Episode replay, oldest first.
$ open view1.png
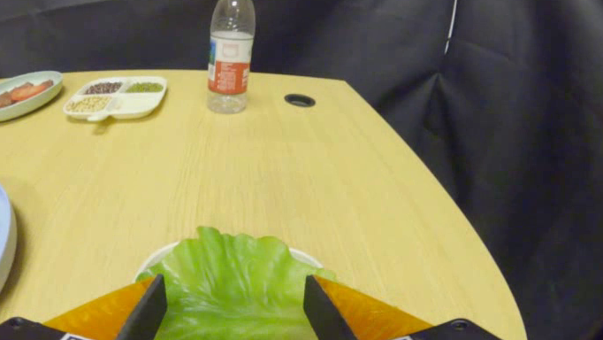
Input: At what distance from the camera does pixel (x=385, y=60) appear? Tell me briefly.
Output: In camera coordinates, pixel (x=385, y=60) has a depth of 76.9 centimetres.
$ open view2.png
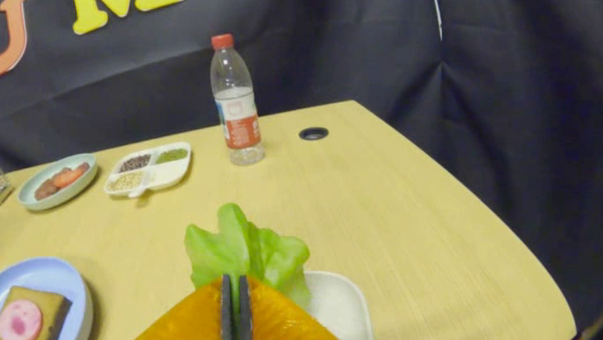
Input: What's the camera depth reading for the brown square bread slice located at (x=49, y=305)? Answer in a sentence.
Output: The brown square bread slice located at (x=49, y=305) lies at roughly 16.9 centimetres from the camera.
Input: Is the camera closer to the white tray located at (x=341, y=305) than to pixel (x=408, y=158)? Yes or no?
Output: yes
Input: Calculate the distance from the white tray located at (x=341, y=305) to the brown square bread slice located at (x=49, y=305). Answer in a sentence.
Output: distance from the white tray located at (x=341, y=305) to the brown square bread slice located at (x=49, y=305) is roughly 29.1 centimetres
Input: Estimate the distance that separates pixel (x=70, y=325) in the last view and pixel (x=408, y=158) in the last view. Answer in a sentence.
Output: A straight line from pixel (x=70, y=325) in the last view to pixel (x=408, y=158) in the last view would be 51.5 centimetres long.
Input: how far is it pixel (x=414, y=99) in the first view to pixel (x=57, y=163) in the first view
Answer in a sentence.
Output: A straight line from pixel (x=414, y=99) in the first view to pixel (x=57, y=163) in the first view would be 93.6 centimetres long.
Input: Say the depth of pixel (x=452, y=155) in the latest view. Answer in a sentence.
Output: From where the picture was taken, pixel (x=452, y=155) in the latest view is about 87.4 centimetres away.
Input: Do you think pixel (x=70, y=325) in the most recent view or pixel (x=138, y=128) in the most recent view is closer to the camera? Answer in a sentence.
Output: For pixel (x=70, y=325) in the most recent view versus pixel (x=138, y=128) in the most recent view, closer to the camera is pixel (x=70, y=325) in the most recent view.
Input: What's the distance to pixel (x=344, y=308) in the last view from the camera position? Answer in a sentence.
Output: The depth of pixel (x=344, y=308) in the last view is 20.7 centimetres.
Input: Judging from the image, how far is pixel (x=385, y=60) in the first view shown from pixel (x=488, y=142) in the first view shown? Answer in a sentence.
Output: Pixel (x=385, y=60) in the first view shown and pixel (x=488, y=142) in the first view shown are 40.4 centimetres apart.
